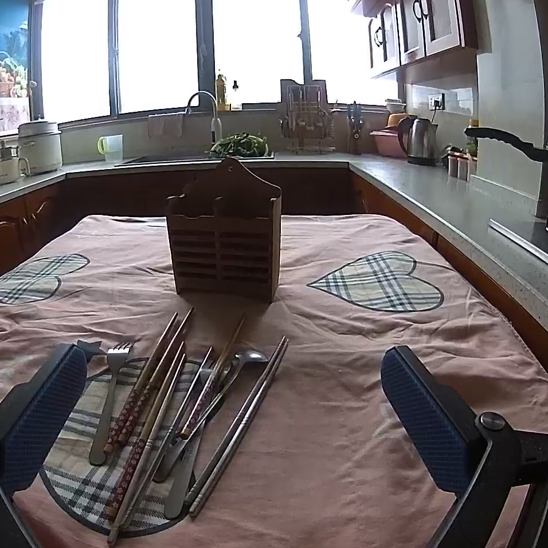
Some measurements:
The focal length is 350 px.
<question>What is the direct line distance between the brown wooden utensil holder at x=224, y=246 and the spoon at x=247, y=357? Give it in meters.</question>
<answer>0.165</answer>
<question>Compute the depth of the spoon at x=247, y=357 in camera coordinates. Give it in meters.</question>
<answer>0.347</answer>
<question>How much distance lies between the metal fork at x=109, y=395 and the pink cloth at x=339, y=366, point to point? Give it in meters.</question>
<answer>0.224</answer>
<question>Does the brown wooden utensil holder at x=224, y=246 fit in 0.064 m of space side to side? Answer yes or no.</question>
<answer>No</answer>
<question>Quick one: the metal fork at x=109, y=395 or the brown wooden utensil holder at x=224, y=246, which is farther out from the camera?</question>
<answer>brown wooden utensil holder</answer>
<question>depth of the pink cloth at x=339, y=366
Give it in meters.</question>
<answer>0.320</answer>
